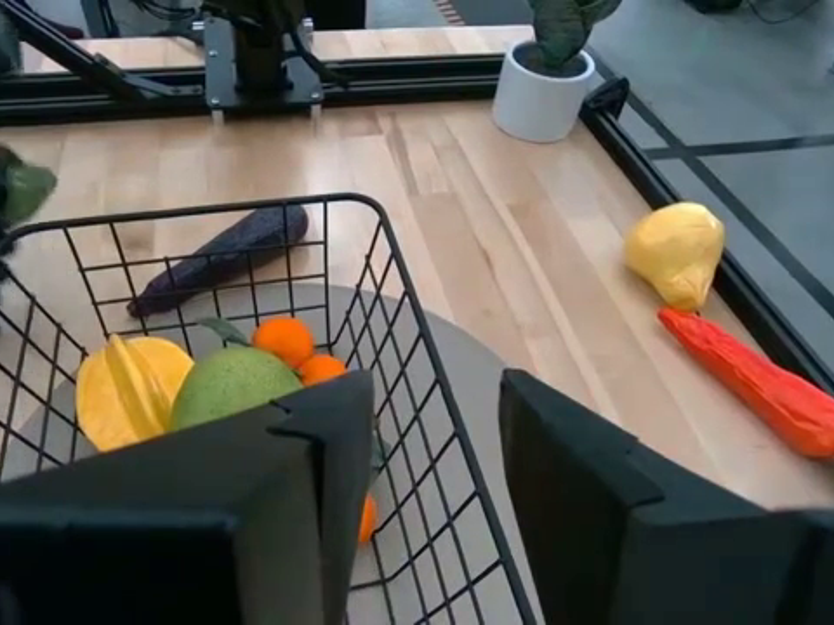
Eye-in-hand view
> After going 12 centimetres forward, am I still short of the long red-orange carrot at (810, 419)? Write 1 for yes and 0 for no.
1
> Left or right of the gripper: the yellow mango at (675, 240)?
right
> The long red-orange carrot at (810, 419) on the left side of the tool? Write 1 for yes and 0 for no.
0
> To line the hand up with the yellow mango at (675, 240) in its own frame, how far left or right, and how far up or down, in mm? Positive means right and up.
244, -50
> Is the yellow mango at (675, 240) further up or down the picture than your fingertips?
up
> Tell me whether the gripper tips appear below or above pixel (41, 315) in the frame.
below
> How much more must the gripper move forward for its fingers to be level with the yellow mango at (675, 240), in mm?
361
